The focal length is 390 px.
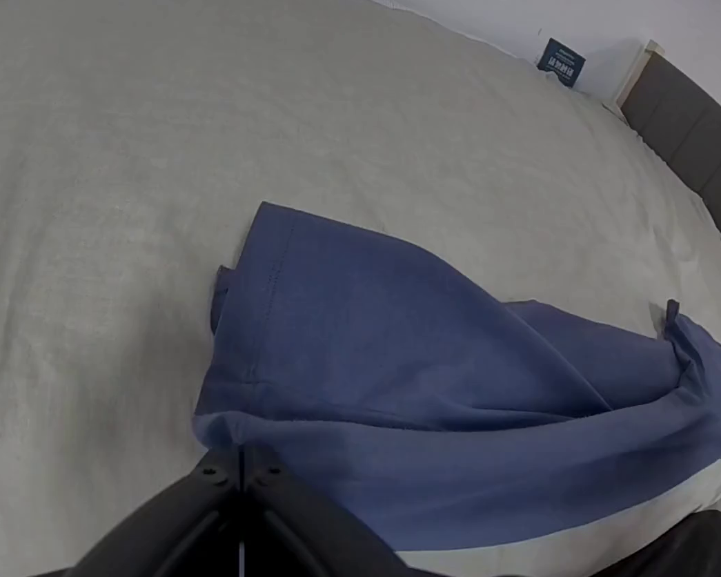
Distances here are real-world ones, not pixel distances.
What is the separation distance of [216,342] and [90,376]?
64mm

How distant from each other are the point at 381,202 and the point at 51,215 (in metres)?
0.229

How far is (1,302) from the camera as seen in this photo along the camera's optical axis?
5.54 inches

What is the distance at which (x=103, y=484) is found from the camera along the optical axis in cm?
12.7

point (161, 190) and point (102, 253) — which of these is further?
point (161, 190)

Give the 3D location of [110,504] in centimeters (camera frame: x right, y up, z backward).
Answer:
(-9.7, -9.4, -12.4)

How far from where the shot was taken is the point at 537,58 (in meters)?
1.125

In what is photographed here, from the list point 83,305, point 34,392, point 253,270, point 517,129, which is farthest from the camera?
point 517,129

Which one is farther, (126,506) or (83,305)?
(83,305)

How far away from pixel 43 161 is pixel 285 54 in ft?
1.008

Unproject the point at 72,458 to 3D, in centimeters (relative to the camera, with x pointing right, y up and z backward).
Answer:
(-11.7, -7.7, -12.5)

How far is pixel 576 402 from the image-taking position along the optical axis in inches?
9.37

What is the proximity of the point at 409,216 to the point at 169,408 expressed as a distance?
214mm

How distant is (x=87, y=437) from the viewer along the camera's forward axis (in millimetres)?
133

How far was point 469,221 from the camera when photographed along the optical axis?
0.325 metres

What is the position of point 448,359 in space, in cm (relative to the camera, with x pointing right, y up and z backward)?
(5.2, -4.0, -22.4)

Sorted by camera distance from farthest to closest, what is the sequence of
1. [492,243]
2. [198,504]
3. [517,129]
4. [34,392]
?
[517,129]
[492,243]
[34,392]
[198,504]

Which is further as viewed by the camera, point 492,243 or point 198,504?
point 492,243

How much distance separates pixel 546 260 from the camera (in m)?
0.345

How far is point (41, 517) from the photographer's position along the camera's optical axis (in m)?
0.106

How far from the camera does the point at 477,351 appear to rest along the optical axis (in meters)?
0.229

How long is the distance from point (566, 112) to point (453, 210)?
2.162 ft

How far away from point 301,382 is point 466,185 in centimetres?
25.6
